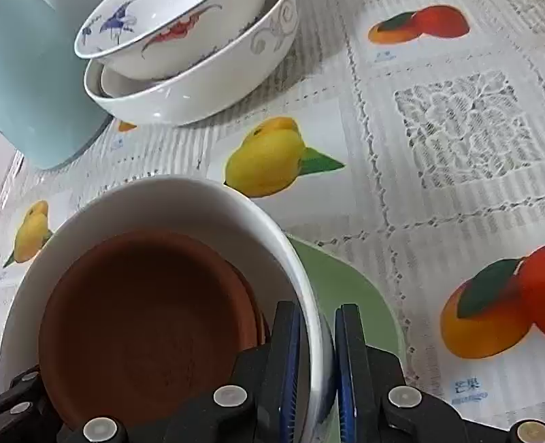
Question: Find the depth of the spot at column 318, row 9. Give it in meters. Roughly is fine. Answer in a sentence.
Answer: Along the camera's viewing axis, the spot at column 318, row 9 is 0.36 meters out.

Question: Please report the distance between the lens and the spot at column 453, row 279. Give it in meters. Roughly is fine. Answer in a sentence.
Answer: Measured from the camera, the spot at column 453, row 279 is 0.19 meters away.

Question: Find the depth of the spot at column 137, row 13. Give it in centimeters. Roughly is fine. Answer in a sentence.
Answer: Measured from the camera, the spot at column 137, row 13 is 35 centimeters away.

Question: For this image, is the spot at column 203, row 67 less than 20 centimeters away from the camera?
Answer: nope

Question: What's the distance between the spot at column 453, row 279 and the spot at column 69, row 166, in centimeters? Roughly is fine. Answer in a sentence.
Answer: The spot at column 453, row 279 and the spot at column 69, row 166 are 36 centimeters apart.

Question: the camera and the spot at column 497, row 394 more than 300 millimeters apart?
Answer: nope

